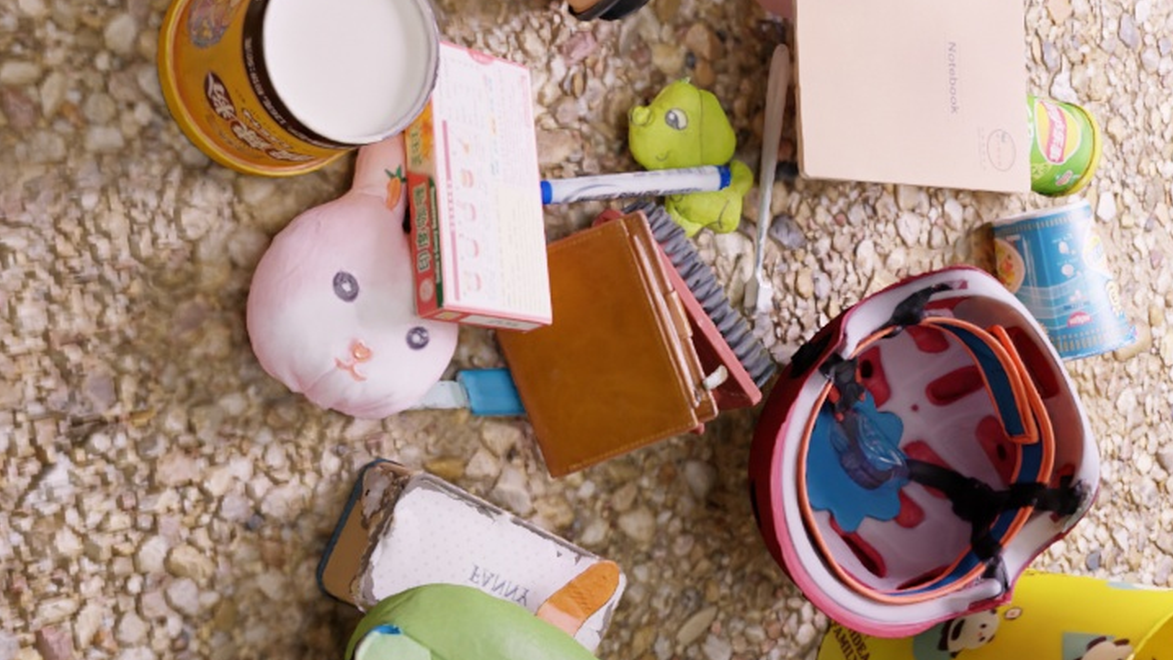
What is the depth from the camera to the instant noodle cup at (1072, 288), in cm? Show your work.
Edges: (1030, 211), (1082, 358)
Physical span parallel to the image plane ≈ 11.5 cm
Span in pixels = √((1082 - 1030)² + (358 - 211)²) = 156 px
Focal length ≈ 1500 px
Distance = focal length × physical span / span in pixels = 1500 × 11.5 / 156 = 110.6 cm
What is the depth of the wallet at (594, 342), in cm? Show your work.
Edges: (567, 235), (647, 446)
Physical span parallel to the image plane ≈ 13.0 cm
Span in pixels = √((647 - 567)² + (446 - 235)²) = 226 px
Distance = focal length × physical span / span in pixels = 1500 × 13.0 / 226 = 86.3 cm
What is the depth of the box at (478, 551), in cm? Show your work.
Edges: (340, 519), (607, 627)
Physical span parallel to the image plane ≈ 16.6 cm
Span in pixels = √((607 - 340)² + (627 - 519)²) = 288 px
Distance = focal length × physical span / span in pixels = 1500 × 16.6 / 288 = 86.5 cm
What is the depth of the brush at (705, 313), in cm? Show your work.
Edges: (625, 202), (759, 401)
Physical span parallel to the image plane ≈ 14.6 cm
Span in pixels = √((759 - 625)² + (401 - 202)²) = 240 px
Distance = focal length × physical span / span in pixels = 1500 × 14.6 / 240 = 91.2 cm
